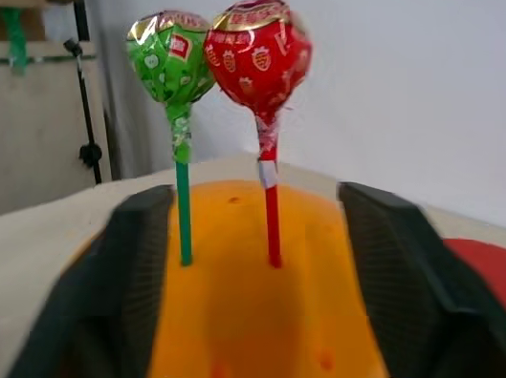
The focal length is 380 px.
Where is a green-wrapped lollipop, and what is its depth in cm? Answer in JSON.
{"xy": [171, 58], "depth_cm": 10.4}
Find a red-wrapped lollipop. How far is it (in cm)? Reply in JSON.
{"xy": [258, 48], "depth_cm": 9.7}
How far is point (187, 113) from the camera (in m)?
0.113
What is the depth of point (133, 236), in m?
0.069
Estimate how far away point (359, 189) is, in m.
0.094
